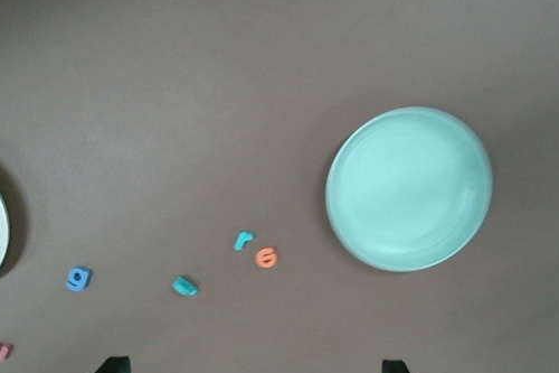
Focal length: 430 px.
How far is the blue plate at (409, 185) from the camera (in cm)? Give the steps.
Real size: about 20.4 cm
Edge pixels: (348, 250), (469, 129)
Size in the image = sqrt((469 - 348)^2 + (250 - 129)^2) = 171 px
Depth = focal length * real size / size in the image = 430 * 20.4 / 171 = 51.3 cm
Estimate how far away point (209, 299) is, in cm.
58.0
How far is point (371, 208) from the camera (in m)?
0.549
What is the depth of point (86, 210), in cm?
55.5
